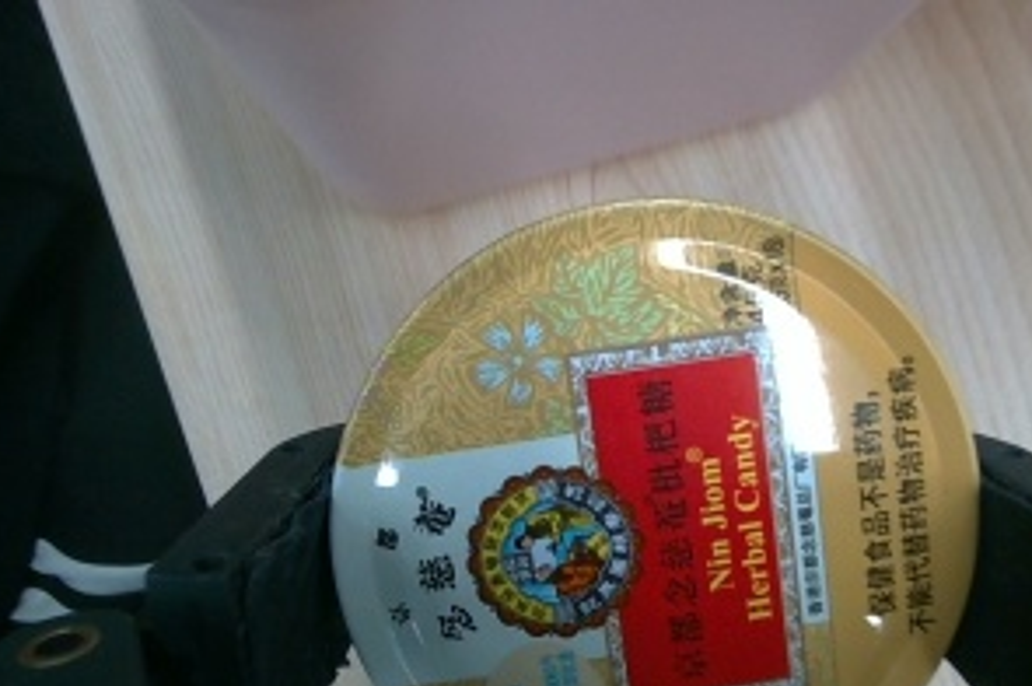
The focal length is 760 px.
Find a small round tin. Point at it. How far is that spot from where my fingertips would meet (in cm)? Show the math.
Where the fingertips would meet: at (632, 463), depth ≈ 11.2 cm
Small round tin: at (652, 498), depth ≈ 7.8 cm
Forward = object depth - fingertip depth = 7.8 - 11.2 = -3.4 cm
Right of the fingertips ≈ -0.1 cm
Down from the fingertips ≈ 0.2 cm
Straight-line distance = √(forward² + right² + down²) = √((-3.4)² + (-0.1)² + 0.2²) = 3.4 cm
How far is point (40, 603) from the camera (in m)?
0.31
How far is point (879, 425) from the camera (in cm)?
7.8
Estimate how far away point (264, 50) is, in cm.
12.4
